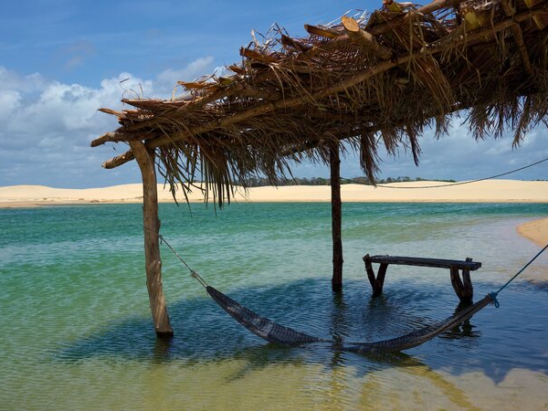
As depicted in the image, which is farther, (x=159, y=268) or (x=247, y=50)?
(x=159, y=268)

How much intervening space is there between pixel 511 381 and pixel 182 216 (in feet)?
92.8

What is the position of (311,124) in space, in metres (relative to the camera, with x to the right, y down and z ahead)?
(0.44, -0.94, 6.46)

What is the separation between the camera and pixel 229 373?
4.88 meters

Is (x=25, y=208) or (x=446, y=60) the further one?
(x=25, y=208)

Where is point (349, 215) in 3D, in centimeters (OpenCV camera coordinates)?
(371, 47, 2748)

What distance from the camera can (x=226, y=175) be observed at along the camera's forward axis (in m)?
6.51

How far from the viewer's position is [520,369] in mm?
4642

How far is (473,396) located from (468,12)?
2.80m

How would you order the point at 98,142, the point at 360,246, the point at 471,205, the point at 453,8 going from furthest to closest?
the point at 471,205, the point at 360,246, the point at 98,142, the point at 453,8

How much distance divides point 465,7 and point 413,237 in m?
12.4

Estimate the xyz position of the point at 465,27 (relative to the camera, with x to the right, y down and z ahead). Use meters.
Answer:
(1.41, -1.31, 4.14)

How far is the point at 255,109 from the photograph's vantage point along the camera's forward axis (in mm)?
5216

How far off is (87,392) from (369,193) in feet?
154

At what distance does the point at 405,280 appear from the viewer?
9.12m

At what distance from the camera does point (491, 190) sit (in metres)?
47.9

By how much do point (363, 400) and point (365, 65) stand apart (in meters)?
2.67

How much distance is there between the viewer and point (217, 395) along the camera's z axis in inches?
172

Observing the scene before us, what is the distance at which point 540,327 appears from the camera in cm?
590

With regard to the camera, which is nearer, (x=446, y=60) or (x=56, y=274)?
(x=446, y=60)

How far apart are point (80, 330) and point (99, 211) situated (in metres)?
31.7

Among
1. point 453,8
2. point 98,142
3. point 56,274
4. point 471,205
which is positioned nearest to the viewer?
point 453,8

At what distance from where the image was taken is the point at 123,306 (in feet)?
25.0
